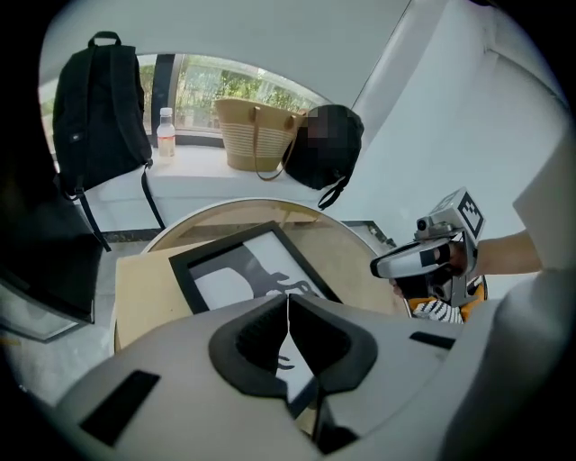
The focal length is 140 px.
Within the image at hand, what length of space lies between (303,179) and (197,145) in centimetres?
58.0

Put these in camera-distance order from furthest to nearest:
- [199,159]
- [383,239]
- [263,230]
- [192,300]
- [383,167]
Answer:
1. [383,239]
2. [383,167]
3. [199,159]
4. [263,230]
5. [192,300]

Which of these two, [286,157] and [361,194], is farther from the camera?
[361,194]

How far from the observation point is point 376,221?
1.486 meters

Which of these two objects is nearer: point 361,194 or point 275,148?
point 275,148

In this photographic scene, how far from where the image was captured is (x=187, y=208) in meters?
0.512

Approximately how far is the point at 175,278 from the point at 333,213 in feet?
3.338

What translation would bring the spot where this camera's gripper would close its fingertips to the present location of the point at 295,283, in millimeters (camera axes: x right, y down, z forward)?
(3, 18, 64)

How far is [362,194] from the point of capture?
0.930m

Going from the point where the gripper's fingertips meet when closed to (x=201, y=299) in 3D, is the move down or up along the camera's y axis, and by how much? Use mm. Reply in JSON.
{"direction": "down", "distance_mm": 21}

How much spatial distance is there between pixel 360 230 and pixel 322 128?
1.291 meters

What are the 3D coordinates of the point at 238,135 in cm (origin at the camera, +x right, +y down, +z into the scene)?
(-17.7, -34.1, 42.1)

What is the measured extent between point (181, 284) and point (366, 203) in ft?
4.179

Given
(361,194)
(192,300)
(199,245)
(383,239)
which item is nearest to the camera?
(192,300)

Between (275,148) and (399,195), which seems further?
(399,195)

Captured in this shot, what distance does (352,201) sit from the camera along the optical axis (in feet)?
3.148

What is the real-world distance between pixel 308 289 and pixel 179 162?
0.635m

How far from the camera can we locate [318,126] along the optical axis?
465 millimetres

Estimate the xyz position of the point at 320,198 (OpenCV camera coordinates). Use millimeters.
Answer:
(198, -182, 777)

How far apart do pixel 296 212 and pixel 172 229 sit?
314mm

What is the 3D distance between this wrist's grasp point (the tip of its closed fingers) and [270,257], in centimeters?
8.4

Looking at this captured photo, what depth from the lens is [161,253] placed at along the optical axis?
135 mm

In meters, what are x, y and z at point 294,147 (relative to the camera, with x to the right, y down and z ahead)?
(0.034, -0.364, 0.548)

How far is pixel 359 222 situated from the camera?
1383mm

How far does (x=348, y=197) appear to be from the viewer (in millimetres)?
905

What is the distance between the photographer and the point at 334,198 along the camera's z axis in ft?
2.329

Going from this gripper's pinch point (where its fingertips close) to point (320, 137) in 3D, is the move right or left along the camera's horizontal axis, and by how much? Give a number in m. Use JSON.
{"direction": "right", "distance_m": 0.122}
